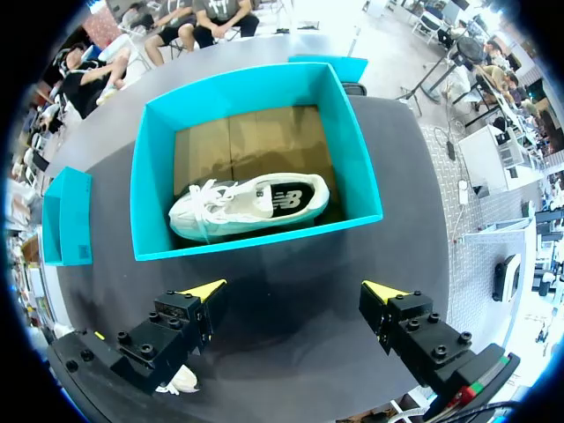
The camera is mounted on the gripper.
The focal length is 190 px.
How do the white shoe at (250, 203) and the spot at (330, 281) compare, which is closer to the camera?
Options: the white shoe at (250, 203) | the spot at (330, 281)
the white shoe at (250, 203)
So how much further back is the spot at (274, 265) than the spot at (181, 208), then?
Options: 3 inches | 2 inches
3 inches
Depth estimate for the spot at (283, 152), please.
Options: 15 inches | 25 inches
15 inches
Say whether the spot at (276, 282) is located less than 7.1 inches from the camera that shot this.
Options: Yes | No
No
